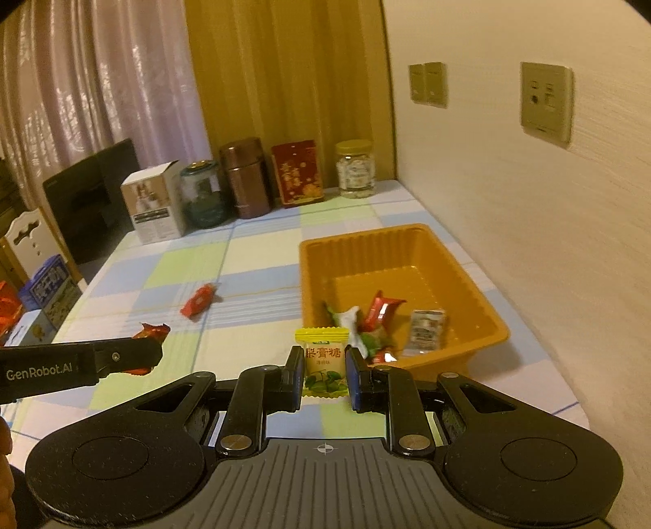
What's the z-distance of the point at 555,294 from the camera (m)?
approximately 0.293m
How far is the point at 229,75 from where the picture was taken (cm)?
approximately 62.1cm
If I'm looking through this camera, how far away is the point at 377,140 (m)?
approximately 0.776m
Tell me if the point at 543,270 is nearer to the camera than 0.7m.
yep
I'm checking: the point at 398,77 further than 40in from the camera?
nope
